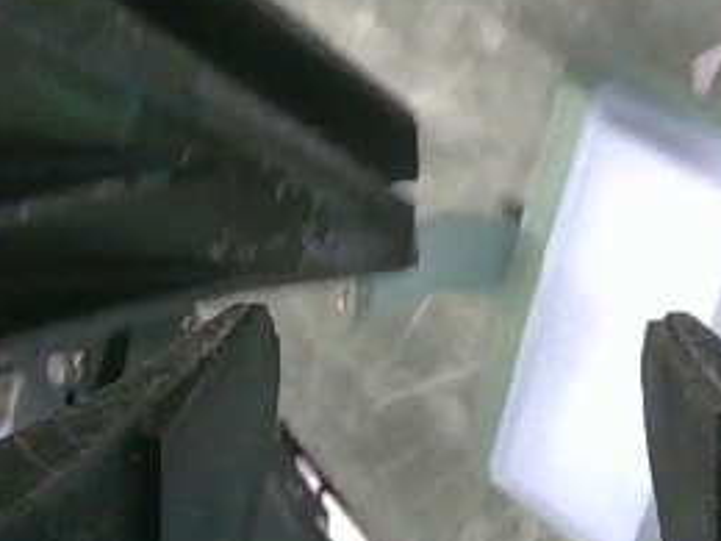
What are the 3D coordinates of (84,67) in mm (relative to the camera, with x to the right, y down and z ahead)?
(-37, -27, 151)

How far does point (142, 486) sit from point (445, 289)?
0.559 ft

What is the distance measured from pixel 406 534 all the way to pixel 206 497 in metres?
0.176

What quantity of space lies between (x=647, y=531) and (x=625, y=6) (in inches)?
4.22

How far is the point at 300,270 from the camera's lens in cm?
17.1

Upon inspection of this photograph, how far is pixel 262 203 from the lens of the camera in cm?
16.7

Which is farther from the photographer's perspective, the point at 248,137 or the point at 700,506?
the point at 248,137

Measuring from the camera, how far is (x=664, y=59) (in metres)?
0.212

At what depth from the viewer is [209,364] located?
12.7cm

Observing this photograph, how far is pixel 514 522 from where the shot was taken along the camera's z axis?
0.260 m

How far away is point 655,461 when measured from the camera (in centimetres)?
13.8

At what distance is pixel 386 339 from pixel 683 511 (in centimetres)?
17.0

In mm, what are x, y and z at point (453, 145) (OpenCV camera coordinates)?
(22, -30, 259)

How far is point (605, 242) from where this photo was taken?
0.221 metres

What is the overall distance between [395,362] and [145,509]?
0.185m

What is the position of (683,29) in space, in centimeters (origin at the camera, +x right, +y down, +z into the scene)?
(6.4, -4.8, 20.7)

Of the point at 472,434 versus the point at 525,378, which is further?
the point at 472,434

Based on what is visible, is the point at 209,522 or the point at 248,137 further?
the point at 248,137

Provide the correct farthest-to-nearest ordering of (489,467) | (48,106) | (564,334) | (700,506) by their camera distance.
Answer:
(489,467), (564,334), (48,106), (700,506)

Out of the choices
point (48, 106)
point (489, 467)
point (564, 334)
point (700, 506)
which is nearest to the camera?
point (700, 506)

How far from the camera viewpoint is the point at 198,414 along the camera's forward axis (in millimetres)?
118

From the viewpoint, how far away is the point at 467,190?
0.257 metres
